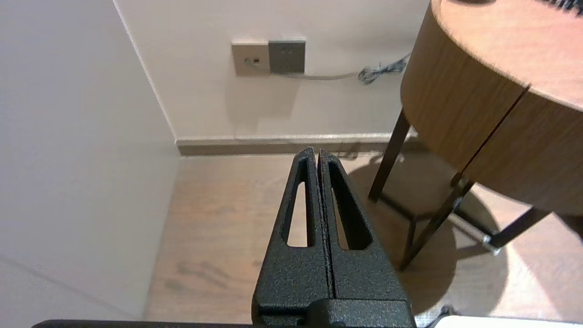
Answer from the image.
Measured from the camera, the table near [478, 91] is 32.9 centimetres away.
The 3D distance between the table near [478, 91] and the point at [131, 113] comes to 61.3 centimetres.
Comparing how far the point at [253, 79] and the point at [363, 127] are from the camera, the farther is the point at [363, 127].
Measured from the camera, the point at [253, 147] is 89.4 centimetres away.
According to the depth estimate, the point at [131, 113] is 61.5 centimetres from the camera.
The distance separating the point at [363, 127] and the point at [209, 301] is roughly 60.0 centimetres.
